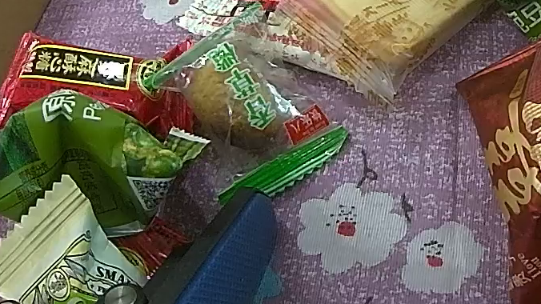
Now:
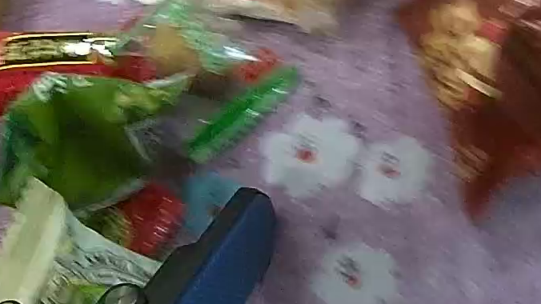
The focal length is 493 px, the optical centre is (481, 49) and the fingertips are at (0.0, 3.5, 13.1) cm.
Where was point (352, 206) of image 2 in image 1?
[388, 290]
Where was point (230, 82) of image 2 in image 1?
[271, 138]
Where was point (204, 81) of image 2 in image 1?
[243, 134]
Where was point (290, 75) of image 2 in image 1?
[338, 138]
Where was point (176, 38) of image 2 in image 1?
[218, 83]
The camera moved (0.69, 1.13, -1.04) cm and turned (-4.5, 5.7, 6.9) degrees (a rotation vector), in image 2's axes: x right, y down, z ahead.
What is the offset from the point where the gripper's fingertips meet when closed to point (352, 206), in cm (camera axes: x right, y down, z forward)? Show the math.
Same point in image 1: (388, 290)
Lens distortion: too large to triangulate
Estimated depth ≈ 11.4 cm
Right of the camera ≈ -3.2 cm
Down from the camera ≈ 3.9 cm
From the fingertips = (right, down, depth) - fingertips = (-3.2, 3.9, 11.4) - (0.0, 3.5, 13.1) = (-3.2, 0.4, -1.7) cm
Is that point where the fingertips would close? maybe
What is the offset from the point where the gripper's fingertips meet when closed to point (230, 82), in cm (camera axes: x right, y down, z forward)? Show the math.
Same point in image 1: (271, 138)
Lens distortion: too large to triangulate
Estimated depth ≈ 12.0 cm
Right of the camera ≈ -6.8 cm
Down from the camera ≈ 0.9 cm
From the fingertips = (right, down, depth) - fingertips = (-6.8, 0.9, 12.0) - (0.0, 3.5, 13.1) = (-6.8, -2.6, -1.1) cm
Is that point where the fingertips would close? no
